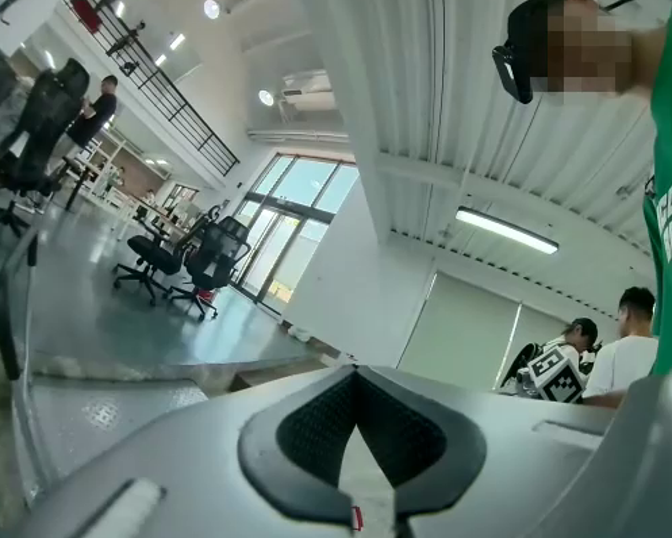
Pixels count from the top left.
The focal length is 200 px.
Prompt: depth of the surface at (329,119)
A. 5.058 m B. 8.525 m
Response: A. 5.058 m

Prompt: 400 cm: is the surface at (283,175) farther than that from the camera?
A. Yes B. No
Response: A. Yes

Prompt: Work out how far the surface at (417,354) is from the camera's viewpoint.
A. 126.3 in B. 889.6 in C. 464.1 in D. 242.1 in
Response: A. 126.3 in

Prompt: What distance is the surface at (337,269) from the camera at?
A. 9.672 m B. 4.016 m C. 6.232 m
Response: B. 4.016 m

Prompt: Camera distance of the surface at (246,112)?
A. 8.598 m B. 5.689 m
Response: B. 5.689 m

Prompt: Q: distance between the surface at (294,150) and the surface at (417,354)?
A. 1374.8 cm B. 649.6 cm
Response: B. 649.6 cm

